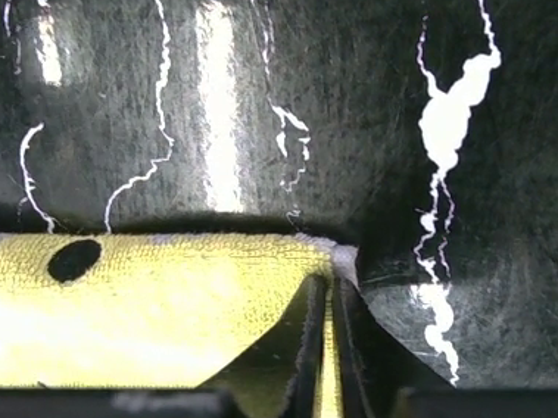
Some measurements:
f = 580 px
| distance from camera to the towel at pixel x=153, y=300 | 0.164m |
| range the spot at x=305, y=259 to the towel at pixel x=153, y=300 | 0.047m |
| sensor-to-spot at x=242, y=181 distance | 0.148m |
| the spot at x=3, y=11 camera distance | 0.146m |
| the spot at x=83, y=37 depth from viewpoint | 0.143m |
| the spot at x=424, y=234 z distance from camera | 0.140m |
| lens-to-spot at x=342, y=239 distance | 0.147m |
